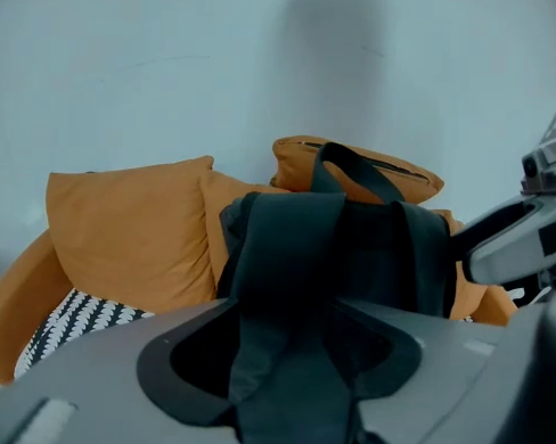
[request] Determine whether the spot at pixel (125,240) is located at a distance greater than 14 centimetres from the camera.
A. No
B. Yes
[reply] B
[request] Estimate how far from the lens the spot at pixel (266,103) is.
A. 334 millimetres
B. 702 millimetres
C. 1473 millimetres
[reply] A
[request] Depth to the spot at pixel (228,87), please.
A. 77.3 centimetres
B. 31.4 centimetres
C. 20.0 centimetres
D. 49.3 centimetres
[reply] B
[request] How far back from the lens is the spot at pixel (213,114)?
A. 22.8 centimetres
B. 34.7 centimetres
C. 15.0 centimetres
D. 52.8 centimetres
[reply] B
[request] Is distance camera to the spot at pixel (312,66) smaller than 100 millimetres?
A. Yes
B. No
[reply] B
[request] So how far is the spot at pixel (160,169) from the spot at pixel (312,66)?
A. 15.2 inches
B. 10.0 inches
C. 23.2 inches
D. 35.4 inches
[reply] A
